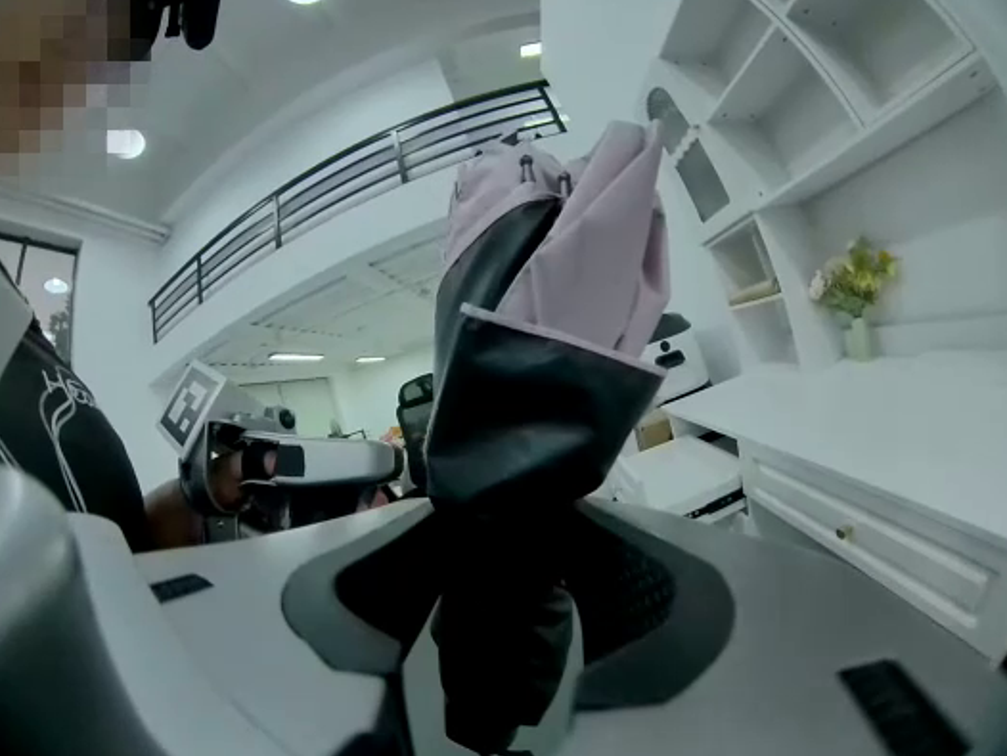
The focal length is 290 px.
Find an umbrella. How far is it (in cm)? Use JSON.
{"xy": [538, 339], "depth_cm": 7.7}
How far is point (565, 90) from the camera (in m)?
2.03
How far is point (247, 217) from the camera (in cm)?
259.2
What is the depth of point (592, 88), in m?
1.61
